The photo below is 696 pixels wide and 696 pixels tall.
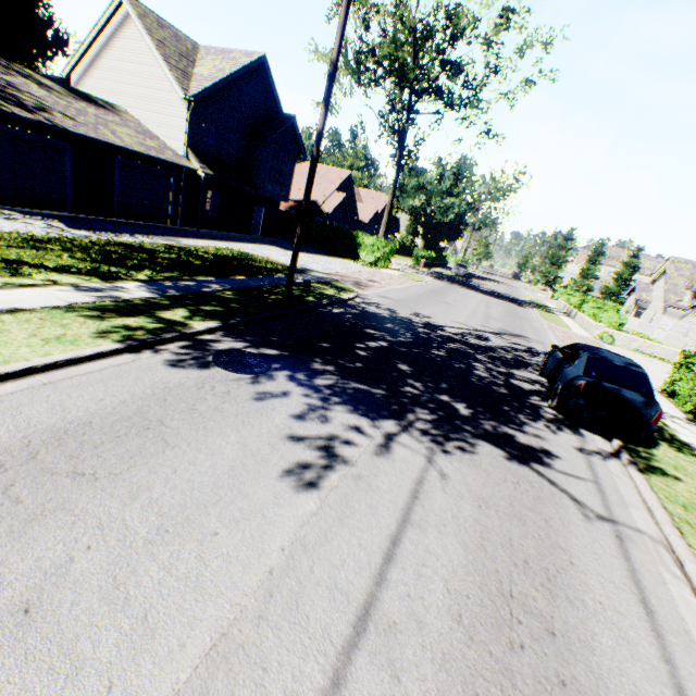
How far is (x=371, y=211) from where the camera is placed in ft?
146

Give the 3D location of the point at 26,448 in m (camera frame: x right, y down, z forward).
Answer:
(-3.40, 1.06, 3.68)

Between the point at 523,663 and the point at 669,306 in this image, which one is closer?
the point at 523,663

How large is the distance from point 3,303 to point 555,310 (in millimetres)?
39277

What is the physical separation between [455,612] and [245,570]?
197 centimetres

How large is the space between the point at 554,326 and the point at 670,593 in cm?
2236

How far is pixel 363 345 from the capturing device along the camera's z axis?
381 inches

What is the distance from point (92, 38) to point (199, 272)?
20100 millimetres

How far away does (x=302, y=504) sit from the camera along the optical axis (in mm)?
3941

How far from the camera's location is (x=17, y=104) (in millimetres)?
13195

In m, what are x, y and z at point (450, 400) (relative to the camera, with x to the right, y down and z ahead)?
(2.27, 1.17, 7.69)

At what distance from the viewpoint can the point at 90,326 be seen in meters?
6.33

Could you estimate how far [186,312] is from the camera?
26.9ft

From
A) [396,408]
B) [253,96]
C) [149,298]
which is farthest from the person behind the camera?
[253,96]

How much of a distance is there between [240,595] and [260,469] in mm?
1506

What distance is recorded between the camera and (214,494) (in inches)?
148

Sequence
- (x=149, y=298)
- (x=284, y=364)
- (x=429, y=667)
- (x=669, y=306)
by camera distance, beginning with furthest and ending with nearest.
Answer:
1. (x=669, y=306)
2. (x=149, y=298)
3. (x=284, y=364)
4. (x=429, y=667)

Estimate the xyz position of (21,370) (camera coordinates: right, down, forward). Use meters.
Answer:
(-4.44, 0.30, 4.73)

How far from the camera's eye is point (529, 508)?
16.2 ft

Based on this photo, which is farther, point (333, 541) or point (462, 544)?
point (462, 544)

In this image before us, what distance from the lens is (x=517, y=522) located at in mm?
4586

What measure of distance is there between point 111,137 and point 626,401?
21.9 meters

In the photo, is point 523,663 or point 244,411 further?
point 244,411
